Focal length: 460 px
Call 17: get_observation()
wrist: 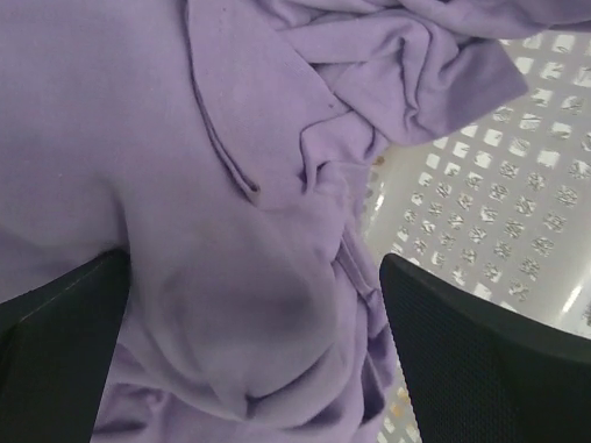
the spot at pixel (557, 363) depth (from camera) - 2.6 inches
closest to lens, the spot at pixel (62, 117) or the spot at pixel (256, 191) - The spot at pixel (62, 117)
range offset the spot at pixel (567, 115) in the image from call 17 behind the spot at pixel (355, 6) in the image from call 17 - 1.1 inches
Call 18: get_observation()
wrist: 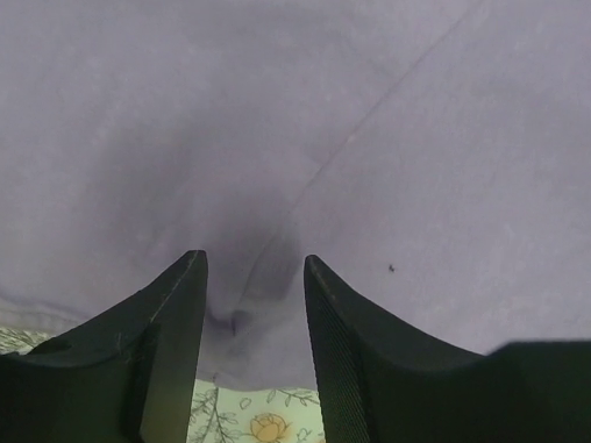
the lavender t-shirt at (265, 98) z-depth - 5.5 inches
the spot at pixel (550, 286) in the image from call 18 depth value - 7.5 inches
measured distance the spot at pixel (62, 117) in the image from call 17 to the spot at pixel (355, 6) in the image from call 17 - 4.2 inches
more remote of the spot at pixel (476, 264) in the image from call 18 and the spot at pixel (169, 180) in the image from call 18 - The spot at pixel (476, 264) in the image from call 18
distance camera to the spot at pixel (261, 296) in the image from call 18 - 6.9 inches
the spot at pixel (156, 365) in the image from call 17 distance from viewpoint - 5.6 inches
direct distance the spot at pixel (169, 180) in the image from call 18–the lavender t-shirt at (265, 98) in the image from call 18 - 1.6 inches
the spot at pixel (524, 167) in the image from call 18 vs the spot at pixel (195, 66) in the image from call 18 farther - The spot at pixel (524, 167) in the image from call 18
